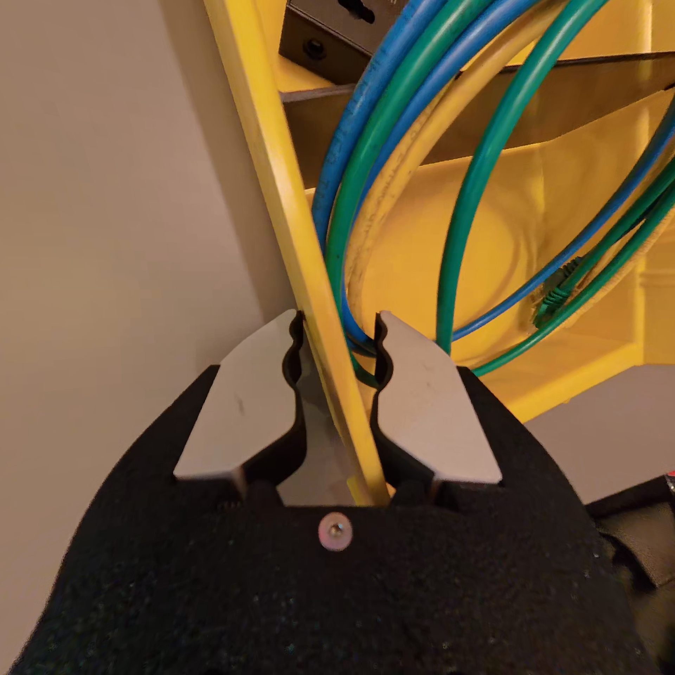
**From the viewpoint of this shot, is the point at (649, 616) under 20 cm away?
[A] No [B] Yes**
[A] No

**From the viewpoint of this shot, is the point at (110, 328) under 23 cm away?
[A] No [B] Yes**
[B] Yes

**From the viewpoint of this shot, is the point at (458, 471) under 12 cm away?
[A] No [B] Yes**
[B] Yes

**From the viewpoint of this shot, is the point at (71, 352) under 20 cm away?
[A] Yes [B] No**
[A] Yes

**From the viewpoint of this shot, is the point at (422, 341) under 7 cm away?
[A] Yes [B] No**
[B] No

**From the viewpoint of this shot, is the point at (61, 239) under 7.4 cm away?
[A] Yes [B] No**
[B] No

